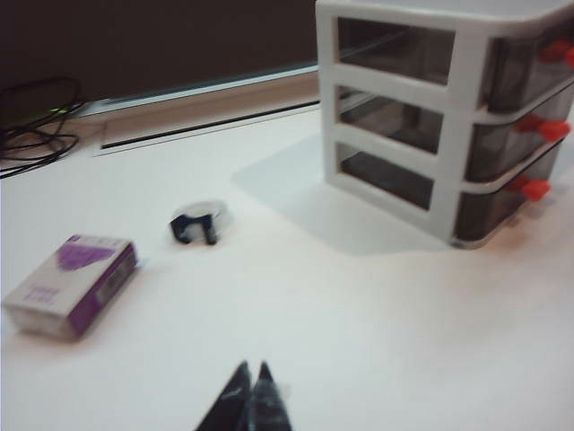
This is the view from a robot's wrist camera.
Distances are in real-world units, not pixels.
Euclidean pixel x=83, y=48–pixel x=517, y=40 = 54.6 cm.
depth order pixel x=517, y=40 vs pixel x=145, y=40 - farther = Pixel x=145, y=40.
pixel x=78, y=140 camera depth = 54.3 cm.
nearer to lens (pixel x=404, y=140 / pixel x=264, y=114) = Pixel x=404, y=140.
